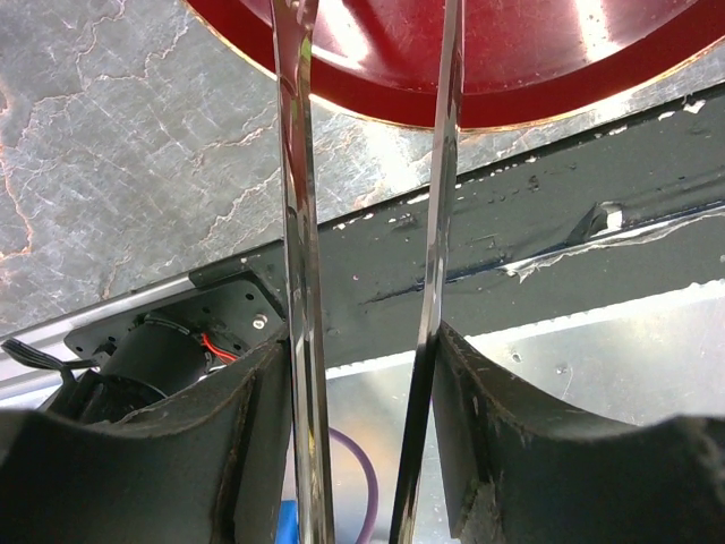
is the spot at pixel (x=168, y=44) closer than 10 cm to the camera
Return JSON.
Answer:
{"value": false}
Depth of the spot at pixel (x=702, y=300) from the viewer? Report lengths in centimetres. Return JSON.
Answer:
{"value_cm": 27.0}
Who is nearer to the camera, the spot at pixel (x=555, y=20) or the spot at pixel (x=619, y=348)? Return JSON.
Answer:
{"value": "spot at pixel (x=555, y=20)"}
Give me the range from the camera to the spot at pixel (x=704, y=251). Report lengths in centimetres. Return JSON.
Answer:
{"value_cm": 24.9}
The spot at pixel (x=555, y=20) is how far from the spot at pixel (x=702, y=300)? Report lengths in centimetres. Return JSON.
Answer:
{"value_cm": 19.4}
